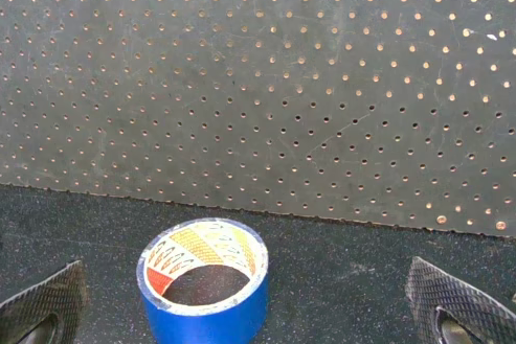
Q1. With x growing to the right, is centre_x minus the pegboard at pixel <361, 97>'s x greater than zero?
A1. No.

Q2. To keep clear of the tape roll at pixel <203, 260>, should the operator jog the gripper to the right or left, as seen in the camera image?
A2. Right.

Q3. After a vertical flip (top swapped with bottom), which half of the image would the part of the pegboard at pixel <361, 97> be in, left or right?
A3. Right.

